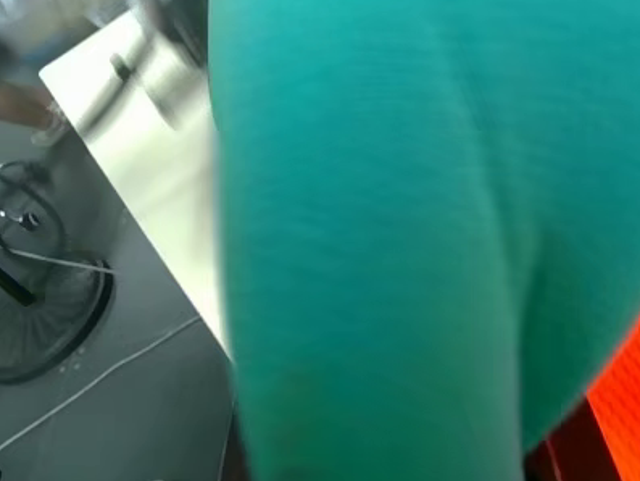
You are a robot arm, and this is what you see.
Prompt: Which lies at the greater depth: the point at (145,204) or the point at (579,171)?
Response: the point at (145,204)

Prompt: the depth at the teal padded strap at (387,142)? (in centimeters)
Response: 6.0 cm

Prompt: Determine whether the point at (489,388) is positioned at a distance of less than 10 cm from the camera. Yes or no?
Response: yes

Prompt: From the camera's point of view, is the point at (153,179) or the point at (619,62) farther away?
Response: the point at (153,179)

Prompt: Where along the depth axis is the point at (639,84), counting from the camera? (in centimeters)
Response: 6.5 cm

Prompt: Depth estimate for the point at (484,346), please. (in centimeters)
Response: 6.0 cm

